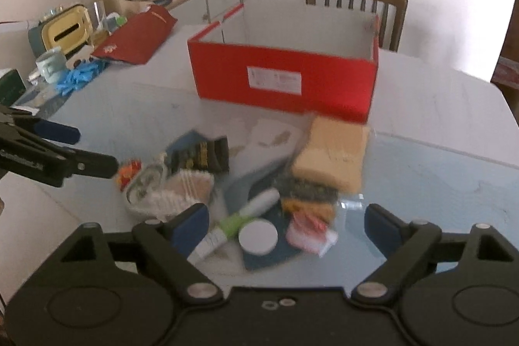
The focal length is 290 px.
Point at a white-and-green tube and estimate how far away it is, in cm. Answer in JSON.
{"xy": [240, 219], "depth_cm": 28.2}
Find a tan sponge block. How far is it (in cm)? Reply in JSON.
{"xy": [333, 155], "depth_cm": 33.6}
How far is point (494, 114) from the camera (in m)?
0.43
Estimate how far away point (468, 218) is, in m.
0.29
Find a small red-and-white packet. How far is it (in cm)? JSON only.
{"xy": [308, 230], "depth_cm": 26.3}
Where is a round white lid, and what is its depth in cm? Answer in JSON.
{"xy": [258, 238], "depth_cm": 27.2}
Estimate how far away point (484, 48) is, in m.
1.05
